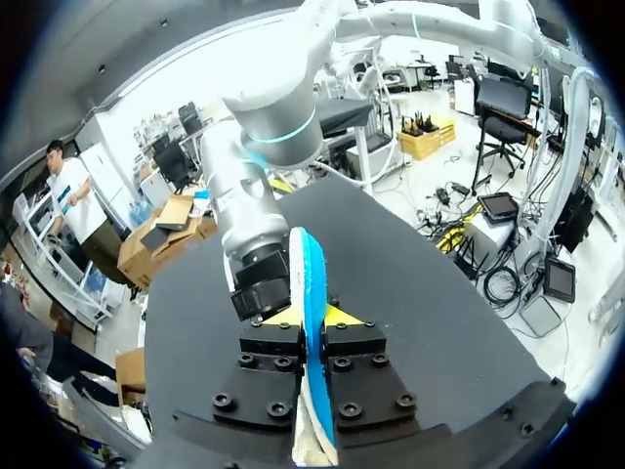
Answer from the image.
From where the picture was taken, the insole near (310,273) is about 97 mm away.
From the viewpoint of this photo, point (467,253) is 896 mm away.
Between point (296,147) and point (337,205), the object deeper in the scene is point (337,205).
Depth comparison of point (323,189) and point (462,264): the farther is point (462,264).
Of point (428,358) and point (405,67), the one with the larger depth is point (405,67).
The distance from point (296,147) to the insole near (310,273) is 206 mm.
